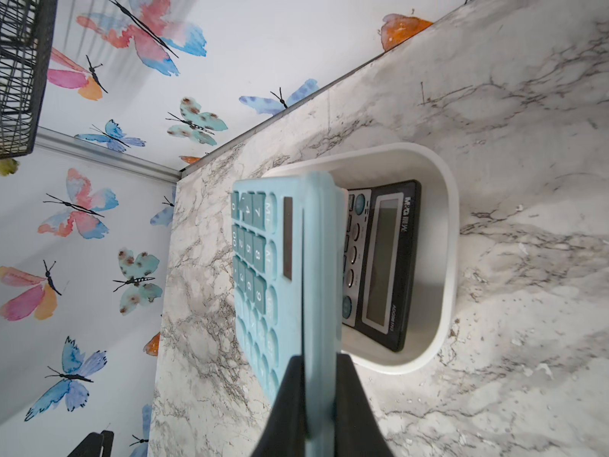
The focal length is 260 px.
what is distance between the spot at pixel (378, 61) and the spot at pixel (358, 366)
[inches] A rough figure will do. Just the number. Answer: 13
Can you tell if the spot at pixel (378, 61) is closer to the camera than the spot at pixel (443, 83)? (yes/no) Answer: no
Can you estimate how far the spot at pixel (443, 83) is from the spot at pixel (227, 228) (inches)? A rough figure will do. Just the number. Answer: 15
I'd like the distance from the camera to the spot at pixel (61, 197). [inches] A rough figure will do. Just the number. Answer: 23
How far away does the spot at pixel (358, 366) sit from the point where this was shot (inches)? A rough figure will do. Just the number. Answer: 10
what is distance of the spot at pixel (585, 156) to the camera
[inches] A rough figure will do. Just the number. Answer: 7
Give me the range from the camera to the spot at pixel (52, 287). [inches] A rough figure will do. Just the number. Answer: 22
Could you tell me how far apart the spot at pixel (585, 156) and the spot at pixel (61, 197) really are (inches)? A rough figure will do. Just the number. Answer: 33
